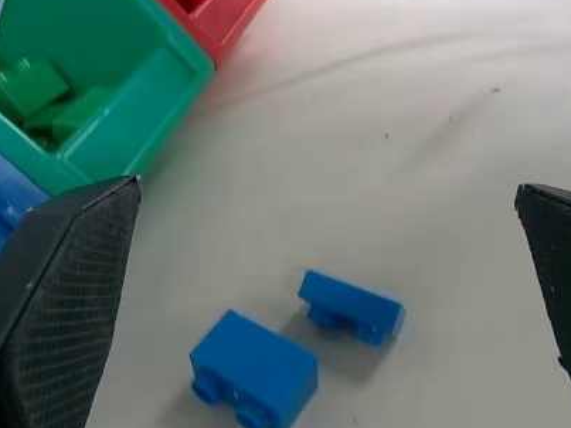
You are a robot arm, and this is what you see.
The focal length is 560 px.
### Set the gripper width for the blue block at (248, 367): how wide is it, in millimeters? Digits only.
23

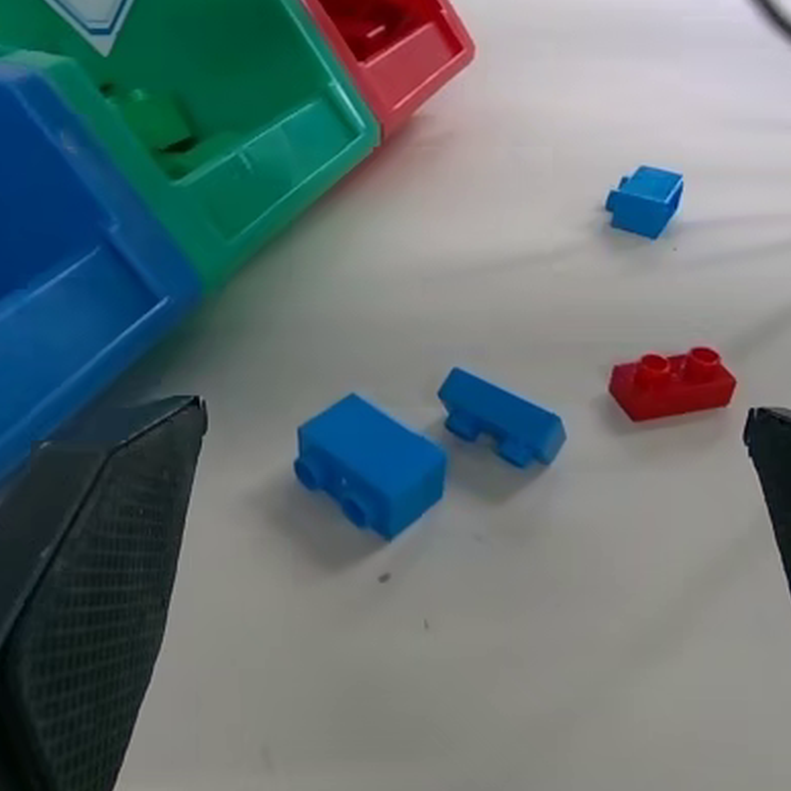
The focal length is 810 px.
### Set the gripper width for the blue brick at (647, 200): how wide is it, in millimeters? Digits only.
25

